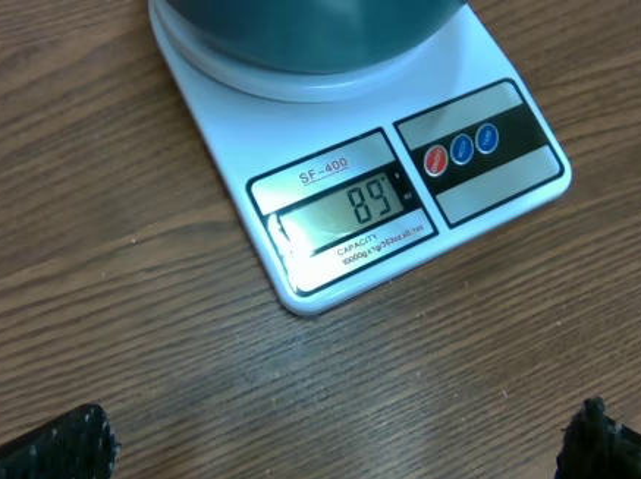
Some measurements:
From the tips of the fingers, how far forward along the approach axis is the white scale at (382, 160) (cm)? Digits only.
14.0

The gripper needs to line up with the display at (363, 204); what side-to-side move does that take (cm)? Digits only. Count right as positive.
0.7

Distance of the display at (363, 204) from the lens (cm)? Digits only.
20.6

Q: in the gripper's own frame, how should the end effector translate to align with the white scale at (382, 160) (cm)? Digits only. Positive means right and up.
1.6, 2.1

Quick one: in the hand's frame, is the display at (363, 204) up or down from the tool line, and how far (cm)? Digits only. Count up as positive.
0.5

